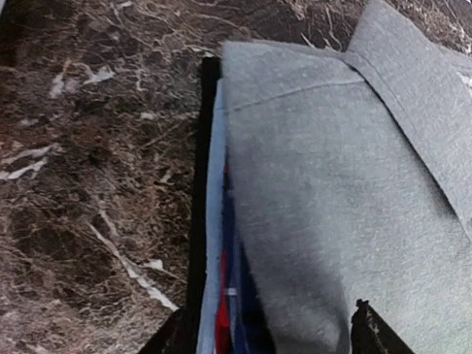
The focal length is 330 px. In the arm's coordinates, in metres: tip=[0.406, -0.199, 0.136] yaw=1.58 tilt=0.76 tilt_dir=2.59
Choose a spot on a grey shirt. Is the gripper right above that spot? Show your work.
Grey shirt: pixel (371, 205)
Where the gripper would land: (273, 323)
Gap right in the picture: about 0.030 m
Gap up in the picture: about 0.036 m
Picture right, in the arm's axes = (cos(yaw), sin(yaw)) = (cos(1.58), sin(1.58)) = (-0.009, 1.000)
Picture up, in the arm's axes = (-sin(yaw), cos(yaw)) = (-1.000, -0.009)
Move = gap right * picture right + gap up * picture up = 0.030 * (-0.009, 1.000) + 0.036 * (-1.000, -0.009) = (-0.036, 0.030) m
New position = tip + move = (0.406, -0.199) + (-0.036, 0.030) = (0.370, -0.169) m
Distance to move = sqrt((-0.036)^2 + 0.030^2) = 0.047 m
Lined up (within 0.02 m)? 0.047 >= 0.02, so no
